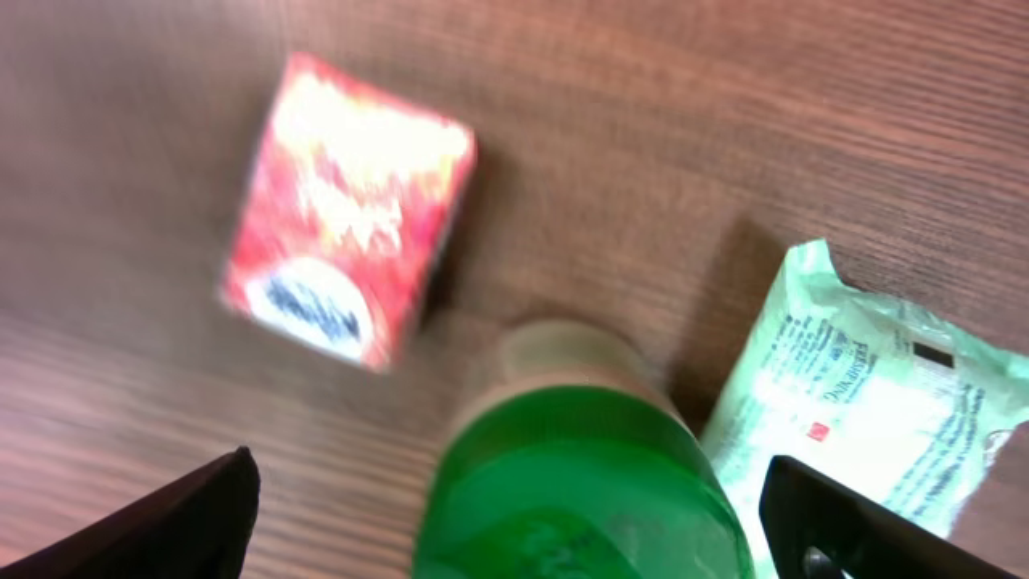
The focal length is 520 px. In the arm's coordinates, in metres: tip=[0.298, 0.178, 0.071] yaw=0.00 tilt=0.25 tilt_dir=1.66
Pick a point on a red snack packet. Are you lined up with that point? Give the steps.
Red snack packet: at (365, 160)
Spot straight below the gripper: (508, 476)
Offset right in the image ≈ -0.039 m
Offset up in the image ≈ 0.060 m
Image right, in the arm's axes = (cos(yaw), sin(yaw)) = (cos(0.00), sin(0.00)) = (1.000, 0.000)
Image up, in the arm's axes = (-sin(yaw), cos(yaw)) = (0.000, 1.000)
Move = offset right · image right + offset up · image up = -0.039 · (1.000, 0.000) + 0.060 · (0.000, 1.000) = (-0.039, 0.060) m
Goal = tip + move = (0.298, 0.178) + (-0.039, 0.060) = (0.259, 0.238) m
Distance to move = √((-0.039)² + 0.060²) = 0.072 m
Lined up (within 0.02 m)? 0.072 ≥ 0.02, so no
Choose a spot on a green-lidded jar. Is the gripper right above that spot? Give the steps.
Green-lidded jar: at (576, 496)
Spot straight below the gripper: (508, 476)
Offset right in the image ≈ 0.013 m
Offset up in the image ≈ -0.003 m
Image right, in the arm's axes = (cos(yaw), sin(yaw)) = (cos(0.00), sin(0.00)) = (1.000, 0.000)
Image up, in the arm's axes = (-sin(yaw), cos(yaw)) = (0.000, 1.000)
Move = offset right · image right + offset up · image up = 0.013 · (1.000, 0.000) + (-0.003) · (0.000, 1.000) = (0.013, -0.003) m
Goal = tip + move = (0.298, 0.178) + (0.013, -0.003) = (0.311, 0.175) m
Distance to move = √(0.013² + (-0.003)²) = 0.013 m
Lined up (within 0.02 m)? 0.013 < 0.02, so yes
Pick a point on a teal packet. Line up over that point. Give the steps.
Teal packet: at (870, 391)
Spot straight below the gripper: (508, 476)
Offset right in the image ≈ 0.097 m
Offset up in the image ≈ -0.001 m
Image right, in the arm's axes = (cos(yaw), sin(yaw)) = (cos(0.00), sin(0.00)) = (1.000, 0.000)
Image up, in the arm's axes = (-sin(yaw), cos(yaw)) = (0.000, 1.000)
Move = offset right · image right + offset up · image up = 0.097 · (1.000, 0.000) + (-0.001) · (0.000, 1.000) = (0.097, -0.001) m
Goal = tip + move = (0.298, 0.178) + (0.097, -0.001) = (0.395, 0.177) m
Distance to move = √(0.097² + (-0.001)²) = 0.097 m
Already lined up (within 0.02 m)? 0.097 ≥ 0.02, so no
